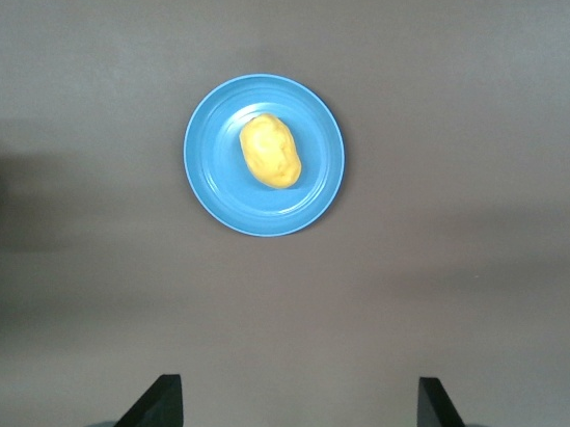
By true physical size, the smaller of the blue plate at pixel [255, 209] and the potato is the potato.
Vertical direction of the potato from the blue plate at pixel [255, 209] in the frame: up
